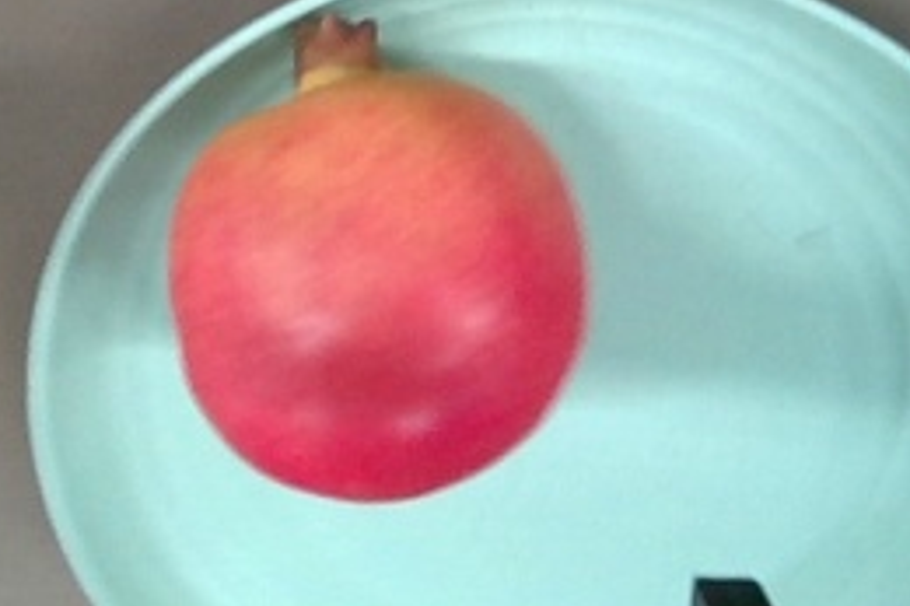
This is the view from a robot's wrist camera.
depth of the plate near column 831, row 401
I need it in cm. About 30.6cm.
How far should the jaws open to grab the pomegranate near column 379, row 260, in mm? My estimate is 80mm.
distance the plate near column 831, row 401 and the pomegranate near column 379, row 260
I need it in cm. That's roughly 13.0cm.
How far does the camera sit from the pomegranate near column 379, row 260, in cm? I'd say 23.4cm.
